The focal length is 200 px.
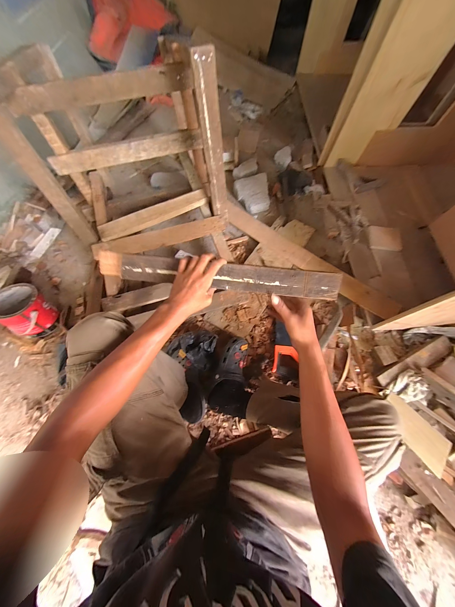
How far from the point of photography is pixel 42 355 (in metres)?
0.81

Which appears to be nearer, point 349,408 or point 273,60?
point 349,408

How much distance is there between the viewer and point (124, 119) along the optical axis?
137.4cm

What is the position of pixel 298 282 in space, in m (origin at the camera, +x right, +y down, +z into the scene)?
(0.150, -0.044, 0.432)

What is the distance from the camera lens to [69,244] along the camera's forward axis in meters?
1.02

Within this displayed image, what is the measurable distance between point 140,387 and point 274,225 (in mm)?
912

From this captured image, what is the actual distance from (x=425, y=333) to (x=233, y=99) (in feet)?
6.03

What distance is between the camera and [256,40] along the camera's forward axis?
148.5cm

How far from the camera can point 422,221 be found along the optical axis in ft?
3.16

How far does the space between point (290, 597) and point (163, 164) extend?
1557 millimetres

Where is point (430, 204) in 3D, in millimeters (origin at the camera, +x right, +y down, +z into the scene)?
(979, -478, 979)

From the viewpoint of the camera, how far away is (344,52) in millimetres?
1289

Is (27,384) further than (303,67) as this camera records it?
No

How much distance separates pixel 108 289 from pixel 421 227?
142.3cm

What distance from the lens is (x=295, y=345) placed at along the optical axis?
1.425 feet

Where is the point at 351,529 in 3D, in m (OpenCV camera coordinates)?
(0.166, 0.301, 0.271)

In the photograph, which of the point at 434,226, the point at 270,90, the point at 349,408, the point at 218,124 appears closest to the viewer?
the point at 349,408

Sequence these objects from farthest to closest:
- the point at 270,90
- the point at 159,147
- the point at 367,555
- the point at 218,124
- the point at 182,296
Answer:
the point at 270,90 → the point at 159,147 → the point at 218,124 → the point at 182,296 → the point at 367,555

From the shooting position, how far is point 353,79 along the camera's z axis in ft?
2.69

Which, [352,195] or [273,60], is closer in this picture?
[352,195]

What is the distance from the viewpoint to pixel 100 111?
51.82 inches

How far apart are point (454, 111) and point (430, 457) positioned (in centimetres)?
139.1

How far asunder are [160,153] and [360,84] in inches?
33.49
